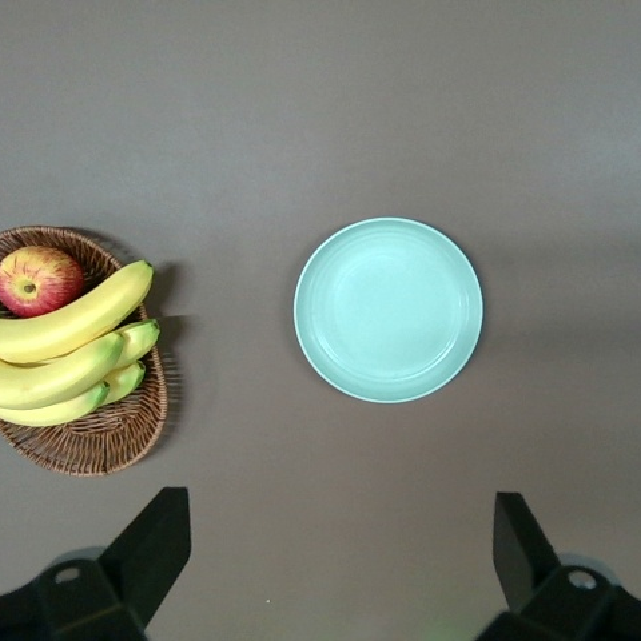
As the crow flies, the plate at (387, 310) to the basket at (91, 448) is 15 inches.
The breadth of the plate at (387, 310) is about 8 inches.
